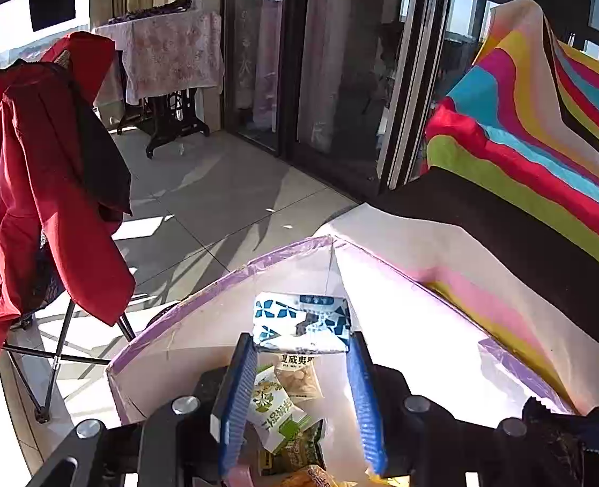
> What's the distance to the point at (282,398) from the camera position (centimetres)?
Its depth is about 27.2 cm.
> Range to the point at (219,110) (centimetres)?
Roughly 180.2 cm from the viewpoint.
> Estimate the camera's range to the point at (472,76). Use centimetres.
26.0 cm.
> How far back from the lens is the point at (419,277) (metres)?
Maybe 0.278 m.
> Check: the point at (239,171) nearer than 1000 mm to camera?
Nope.
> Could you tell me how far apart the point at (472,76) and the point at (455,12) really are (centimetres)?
Just about 83.9 cm.
